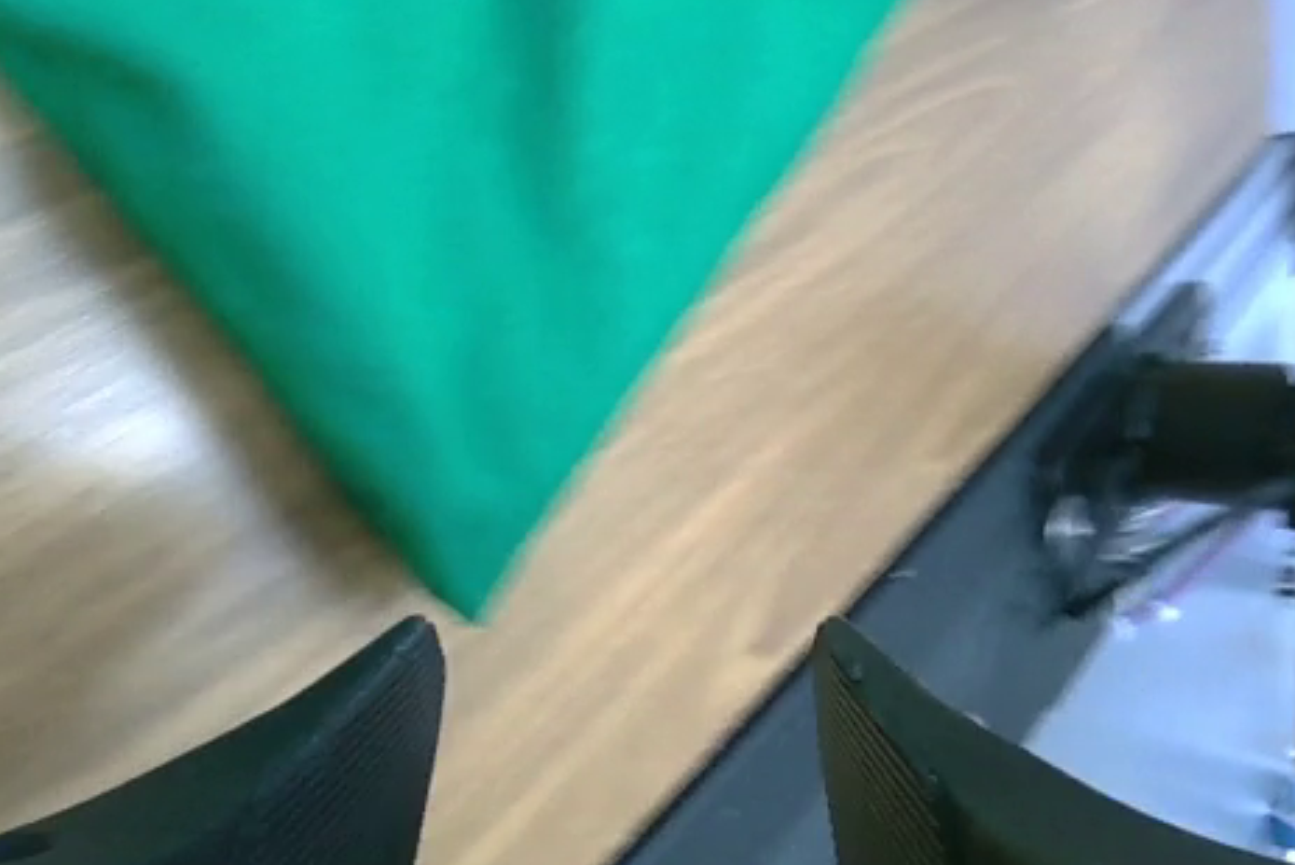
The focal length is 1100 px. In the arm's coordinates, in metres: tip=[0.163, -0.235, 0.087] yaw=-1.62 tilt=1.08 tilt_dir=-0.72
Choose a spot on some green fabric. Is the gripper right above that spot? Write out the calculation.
Green fabric: at (446, 93)
Going straight down, the gripper lands at: (330, 575)
Offset right in the picture ≈ 0.020 m
Offset up in the picture ≈ 0.085 m
Picture right, in the arm's axes = (cos(yaw), sin(yaw)) = (cos(-1.62), sin(-1.62)) = (-0.049, -0.999)
Picture up, in the arm's axes = (-sin(yaw), cos(yaw)) = (0.999, -0.049)
Move = offset right × picture right + offset up × picture up = 0.020 × (-0.049, -0.999) + 0.085 × (0.999, -0.049) = (0.084, -0.024) m
Target = tip + move = (0.163, -0.235) + (0.084, -0.024) = (0.247, -0.259) m
Distance to move = √(0.084² + (-0.024)²) = 0.087 m
Lined up (within 0.02 m)? 0.087 ≥ 0.02, so no
